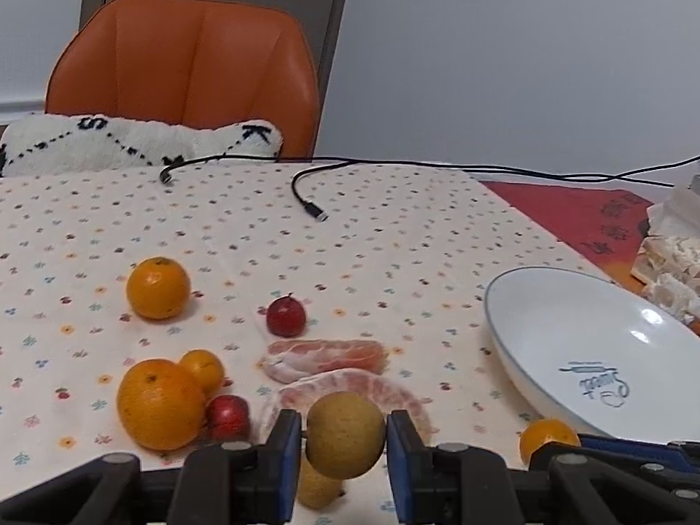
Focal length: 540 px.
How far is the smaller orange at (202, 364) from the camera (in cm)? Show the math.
Actual size ≈ 2.3 cm
Edges: (190, 351), (220, 385)
Apparent size = √((220 - 190)² + (385 - 351)²) = 45 px
Distance = focal length · actual size / apparent size = 540 · 2.3 / 45 = 27.6 cm
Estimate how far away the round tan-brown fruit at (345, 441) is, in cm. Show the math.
Actual size ≈ 2.6 cm
Edges: (345, 391), (345, 479)
Apparent size = 479 - 391 = 88 px
Distance = focal length · actual size / apparent size = 540 · 2.6 / 88 = 16.0 cm
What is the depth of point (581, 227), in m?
0.663
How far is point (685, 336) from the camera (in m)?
0.374
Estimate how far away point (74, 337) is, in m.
0.286
